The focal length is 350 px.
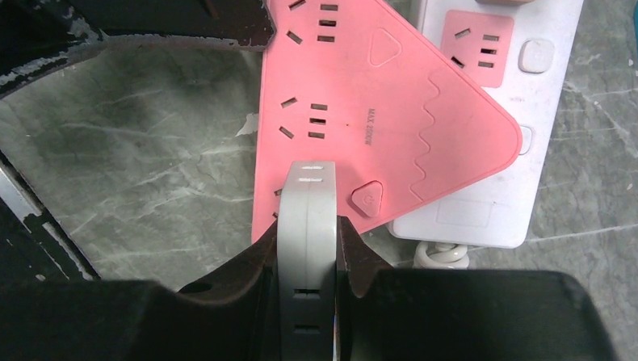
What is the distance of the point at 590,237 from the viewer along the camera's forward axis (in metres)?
0.265

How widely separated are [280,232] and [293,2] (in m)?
0.104

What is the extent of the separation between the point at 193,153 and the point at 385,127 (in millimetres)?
103

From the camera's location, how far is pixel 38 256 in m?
0.184

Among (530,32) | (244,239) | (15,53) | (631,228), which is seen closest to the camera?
(15,53)

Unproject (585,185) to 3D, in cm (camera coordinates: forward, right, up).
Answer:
(25.1, 19.7, -0.4)

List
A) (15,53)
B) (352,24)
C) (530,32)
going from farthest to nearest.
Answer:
(530,32), (352,24), (15,53)

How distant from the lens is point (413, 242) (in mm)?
229

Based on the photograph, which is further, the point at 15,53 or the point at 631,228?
the point at 631,228

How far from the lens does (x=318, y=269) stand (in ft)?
0.315

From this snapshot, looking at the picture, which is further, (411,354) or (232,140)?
(232,140)

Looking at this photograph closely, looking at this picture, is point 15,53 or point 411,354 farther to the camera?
point 15,53

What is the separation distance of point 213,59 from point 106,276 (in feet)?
0.432

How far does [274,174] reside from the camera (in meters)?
0.166

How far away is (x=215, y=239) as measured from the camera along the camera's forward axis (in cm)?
20.3

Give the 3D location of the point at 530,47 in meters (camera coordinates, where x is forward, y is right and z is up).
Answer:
(0.167, 0.103, 0.065)

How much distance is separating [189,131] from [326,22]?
0.296 ft

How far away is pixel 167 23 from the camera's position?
106 millimetres

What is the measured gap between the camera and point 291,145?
0.530ft

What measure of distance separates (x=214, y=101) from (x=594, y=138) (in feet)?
0.847

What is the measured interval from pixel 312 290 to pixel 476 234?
13.4 centimetres

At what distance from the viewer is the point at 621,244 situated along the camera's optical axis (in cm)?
27.3

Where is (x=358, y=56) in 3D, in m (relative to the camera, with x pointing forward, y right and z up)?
(0.147, 0.017, 0.053)
